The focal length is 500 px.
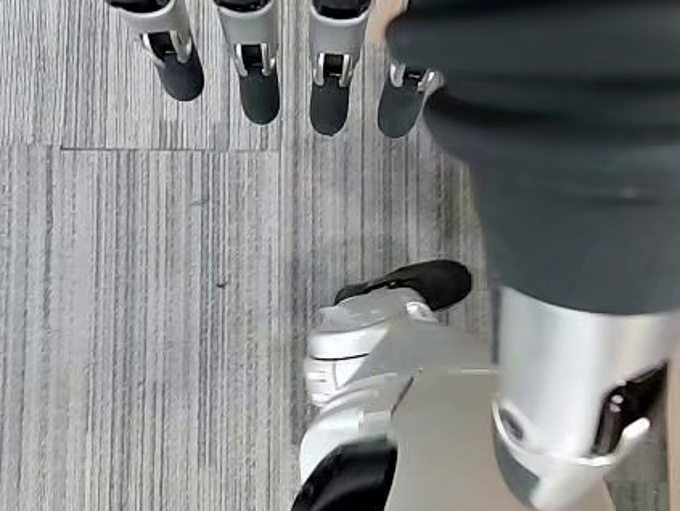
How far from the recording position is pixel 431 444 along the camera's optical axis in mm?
150

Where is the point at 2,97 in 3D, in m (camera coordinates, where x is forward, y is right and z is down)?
(0.668, -0.473, -0.222)

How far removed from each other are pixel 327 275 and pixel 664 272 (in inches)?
24.39

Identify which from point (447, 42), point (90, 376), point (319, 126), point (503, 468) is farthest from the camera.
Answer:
point (90, 376)

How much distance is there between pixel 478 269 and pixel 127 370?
491 millimetres

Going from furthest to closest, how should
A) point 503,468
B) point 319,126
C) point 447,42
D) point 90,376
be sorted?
point 90,376, point 319,126, point 503,468, point 447,42

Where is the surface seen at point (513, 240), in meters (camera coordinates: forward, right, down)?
(0.073, 0.024, -0.002)

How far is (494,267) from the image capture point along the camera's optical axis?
0.268ft

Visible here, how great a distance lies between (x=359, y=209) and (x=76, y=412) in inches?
18.47

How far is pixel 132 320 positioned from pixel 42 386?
0.489 ft

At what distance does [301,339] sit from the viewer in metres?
0.68

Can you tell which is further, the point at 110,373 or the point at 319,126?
the point at 110,373

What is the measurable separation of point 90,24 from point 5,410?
54.5 cm

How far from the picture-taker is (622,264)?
0.221 ft

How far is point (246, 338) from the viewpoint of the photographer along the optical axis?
67.1cm

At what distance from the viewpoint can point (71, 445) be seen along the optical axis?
647mm

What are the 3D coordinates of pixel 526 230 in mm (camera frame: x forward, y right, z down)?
(71, 25, -3)

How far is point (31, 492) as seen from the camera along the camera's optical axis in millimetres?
640

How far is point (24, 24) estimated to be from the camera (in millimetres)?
676

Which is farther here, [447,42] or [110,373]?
[110,373]

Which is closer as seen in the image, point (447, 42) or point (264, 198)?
point (447, 42)

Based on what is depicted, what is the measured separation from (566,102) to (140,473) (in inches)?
28.60

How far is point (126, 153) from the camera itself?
2.213ft
